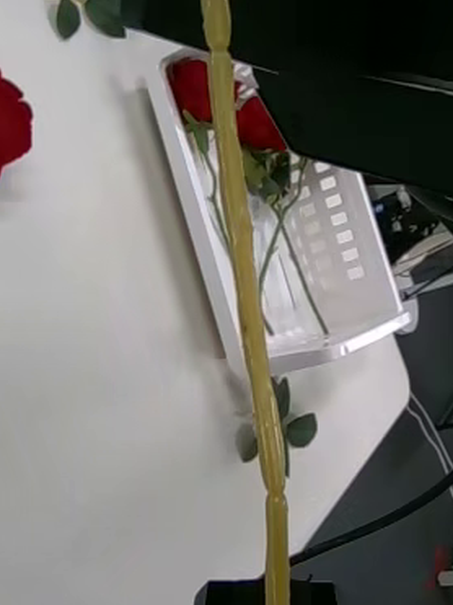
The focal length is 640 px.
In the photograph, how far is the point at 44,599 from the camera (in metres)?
0.45

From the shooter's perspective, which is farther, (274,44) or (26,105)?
(26,105)

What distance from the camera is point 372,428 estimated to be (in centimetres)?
91.2

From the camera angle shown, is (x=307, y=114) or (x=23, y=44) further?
(x=23, y=44)

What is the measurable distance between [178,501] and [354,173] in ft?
1.55

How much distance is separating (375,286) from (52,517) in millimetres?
499

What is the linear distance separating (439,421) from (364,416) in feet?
8.00

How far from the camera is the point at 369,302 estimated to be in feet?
2.69

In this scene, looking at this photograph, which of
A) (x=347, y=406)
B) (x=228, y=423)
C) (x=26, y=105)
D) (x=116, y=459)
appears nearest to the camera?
(x=26, y=105)

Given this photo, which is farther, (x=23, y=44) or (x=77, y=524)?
(x=23, y=44)

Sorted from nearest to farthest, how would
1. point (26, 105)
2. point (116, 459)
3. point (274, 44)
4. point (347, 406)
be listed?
1. point (274, 44)
2. point (26, 105)
3. point (116, 459)
4. point (347, 406)

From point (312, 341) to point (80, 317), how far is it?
30.1cm

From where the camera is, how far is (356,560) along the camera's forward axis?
223.7cm

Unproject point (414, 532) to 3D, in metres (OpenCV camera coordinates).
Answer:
(0.785, 0.959, 2.636)

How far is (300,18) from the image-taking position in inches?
4.43

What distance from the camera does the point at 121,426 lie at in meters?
0.55

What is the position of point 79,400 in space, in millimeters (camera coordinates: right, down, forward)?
(-116, 77, 518)

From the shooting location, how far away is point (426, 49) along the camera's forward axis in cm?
11.2

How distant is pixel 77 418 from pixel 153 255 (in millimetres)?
190

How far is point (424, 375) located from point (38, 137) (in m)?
2.88

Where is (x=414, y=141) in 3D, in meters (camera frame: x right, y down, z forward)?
(0.037, -0.032, 0.121)

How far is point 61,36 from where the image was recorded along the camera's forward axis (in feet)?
2.01

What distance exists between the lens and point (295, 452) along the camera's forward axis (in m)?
0.74
